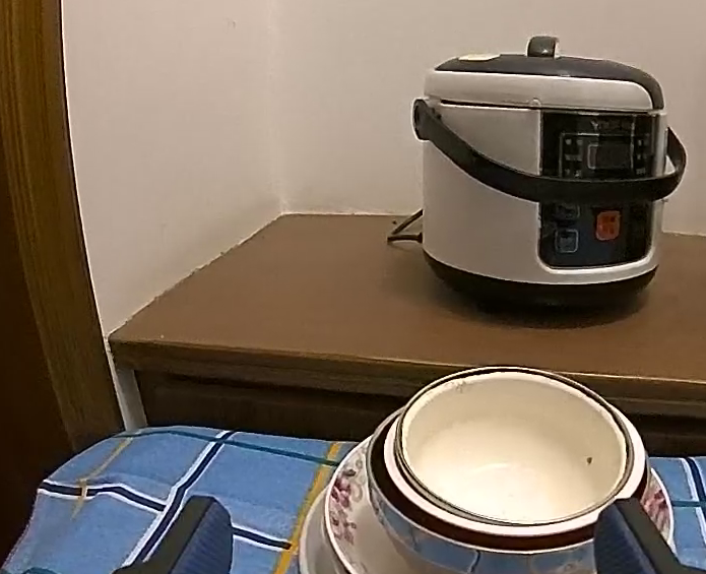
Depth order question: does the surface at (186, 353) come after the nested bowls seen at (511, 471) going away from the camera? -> yes
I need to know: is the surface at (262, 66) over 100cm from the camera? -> no
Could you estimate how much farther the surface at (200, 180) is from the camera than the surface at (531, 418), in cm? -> 33.1
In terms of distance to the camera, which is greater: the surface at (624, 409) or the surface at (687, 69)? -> surface at (687, 69)
